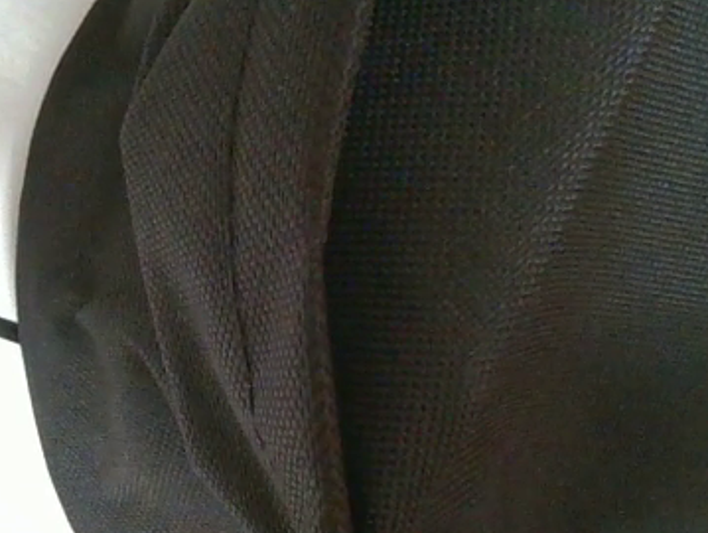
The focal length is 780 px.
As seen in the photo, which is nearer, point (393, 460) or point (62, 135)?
point (393, 460)

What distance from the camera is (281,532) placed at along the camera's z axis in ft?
0.32

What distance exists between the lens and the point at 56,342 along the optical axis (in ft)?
0.48

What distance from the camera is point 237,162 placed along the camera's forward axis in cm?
8.8

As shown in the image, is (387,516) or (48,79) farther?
(48,79)

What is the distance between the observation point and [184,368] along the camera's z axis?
0.10m

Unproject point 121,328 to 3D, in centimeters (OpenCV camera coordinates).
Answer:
(-4.2, 1.1, 14.1)

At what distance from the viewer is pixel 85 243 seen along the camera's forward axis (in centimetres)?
14.6

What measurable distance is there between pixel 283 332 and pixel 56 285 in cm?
8.2

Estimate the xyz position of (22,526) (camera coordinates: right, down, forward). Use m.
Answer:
(-0.071, 0.055, 0.159)

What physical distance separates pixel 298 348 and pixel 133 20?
0.09 metres

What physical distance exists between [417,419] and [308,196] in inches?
1.10

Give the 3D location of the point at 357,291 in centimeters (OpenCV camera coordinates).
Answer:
(0.0, 0.3, 8.9)

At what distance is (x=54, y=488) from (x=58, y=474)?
13 millimetres

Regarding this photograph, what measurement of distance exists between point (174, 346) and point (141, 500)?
1.91 inches

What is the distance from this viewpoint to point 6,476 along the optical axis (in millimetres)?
157

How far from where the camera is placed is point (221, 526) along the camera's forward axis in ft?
0.41

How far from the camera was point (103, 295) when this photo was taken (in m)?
0.14

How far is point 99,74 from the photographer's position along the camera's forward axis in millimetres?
148

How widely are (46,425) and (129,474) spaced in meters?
0.02
